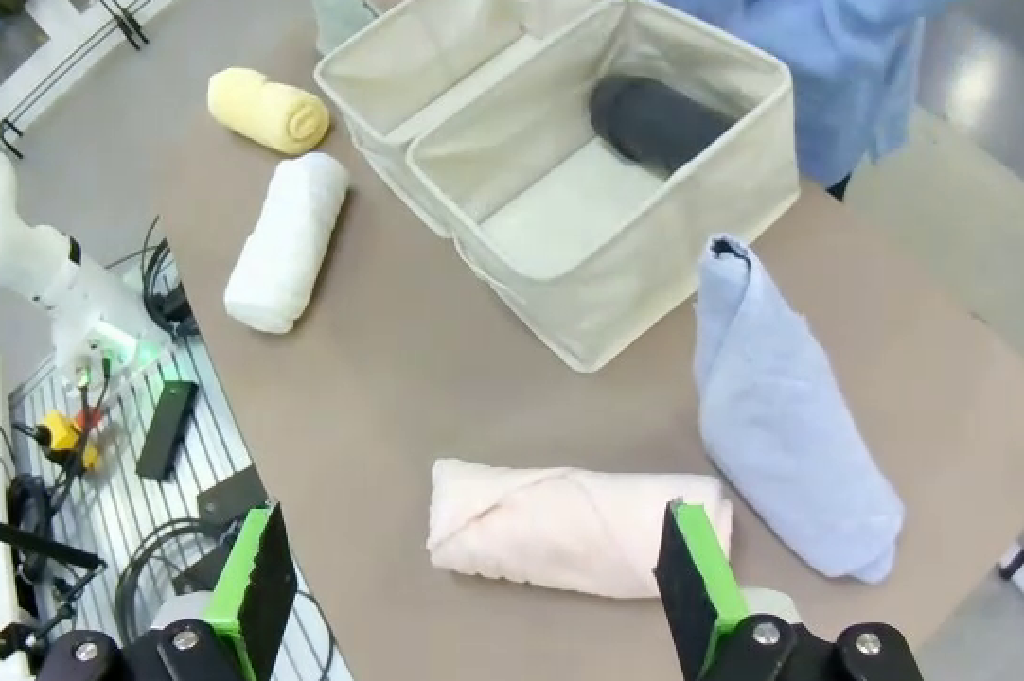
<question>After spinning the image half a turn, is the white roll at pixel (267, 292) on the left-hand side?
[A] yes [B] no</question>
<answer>[B]</answer>
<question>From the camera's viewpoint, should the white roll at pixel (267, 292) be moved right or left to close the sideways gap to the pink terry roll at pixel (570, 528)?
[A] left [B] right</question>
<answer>[B]</answer>
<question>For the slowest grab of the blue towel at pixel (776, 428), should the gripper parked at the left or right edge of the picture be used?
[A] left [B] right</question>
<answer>[A]</answer>
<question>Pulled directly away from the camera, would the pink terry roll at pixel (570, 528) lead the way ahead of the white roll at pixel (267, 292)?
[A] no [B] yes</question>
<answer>[A]</answer>
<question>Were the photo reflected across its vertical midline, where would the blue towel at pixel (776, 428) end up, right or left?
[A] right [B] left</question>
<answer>[B]</answer>
